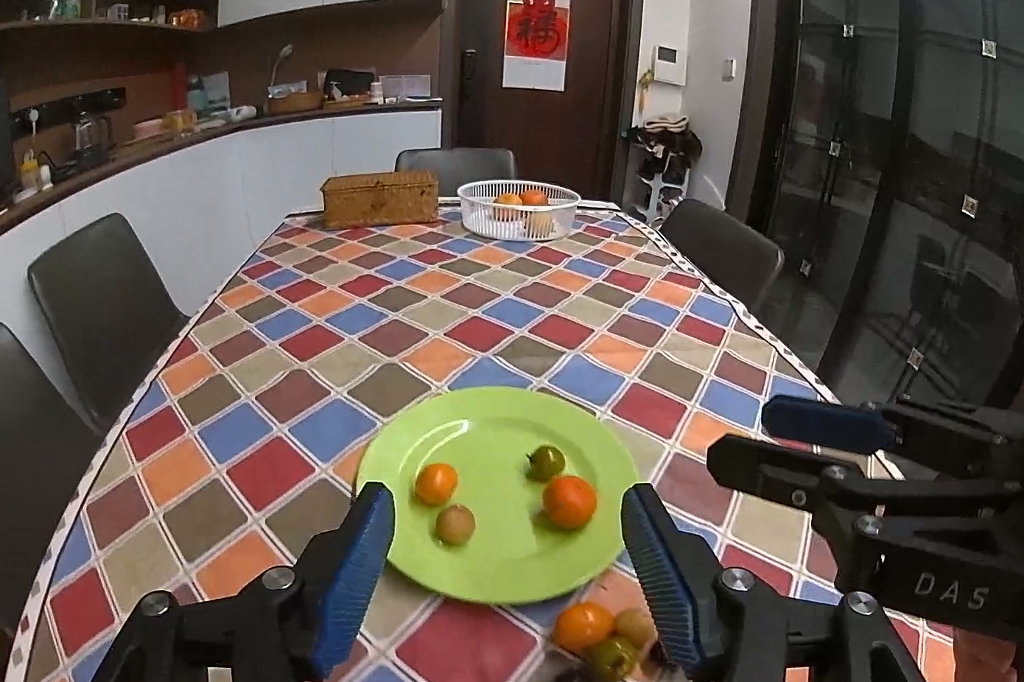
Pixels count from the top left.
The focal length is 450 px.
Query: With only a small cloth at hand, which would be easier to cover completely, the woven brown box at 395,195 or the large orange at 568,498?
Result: the large orange
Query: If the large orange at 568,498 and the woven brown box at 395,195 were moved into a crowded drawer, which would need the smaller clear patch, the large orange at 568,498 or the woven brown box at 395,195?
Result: the large orange
